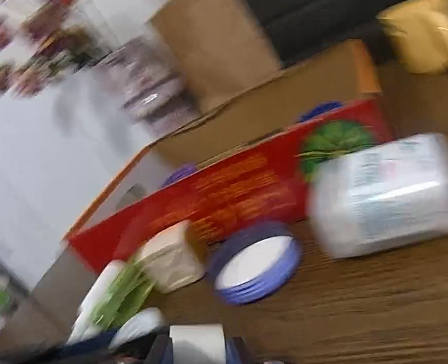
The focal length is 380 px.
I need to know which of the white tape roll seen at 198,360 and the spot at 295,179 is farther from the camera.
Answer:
The spot at 295,179
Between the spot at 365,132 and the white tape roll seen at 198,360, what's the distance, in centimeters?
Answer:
17.1 cm
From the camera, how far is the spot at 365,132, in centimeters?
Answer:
22.9 cm
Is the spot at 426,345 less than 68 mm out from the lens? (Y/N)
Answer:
N
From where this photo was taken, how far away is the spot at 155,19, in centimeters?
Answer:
69.1 cm
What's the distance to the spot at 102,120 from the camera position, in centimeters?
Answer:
93.2 cm
